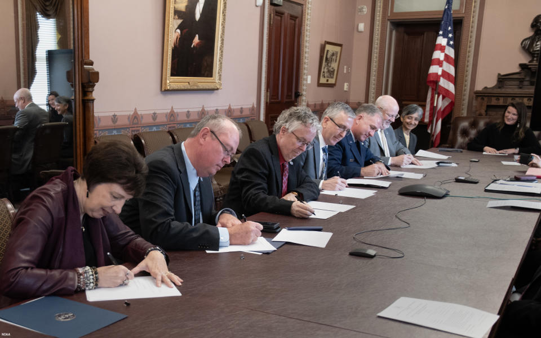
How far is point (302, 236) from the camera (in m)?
2.400
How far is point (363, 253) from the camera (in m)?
2.156
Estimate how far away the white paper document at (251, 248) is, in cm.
222.5
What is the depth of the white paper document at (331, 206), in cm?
311.7
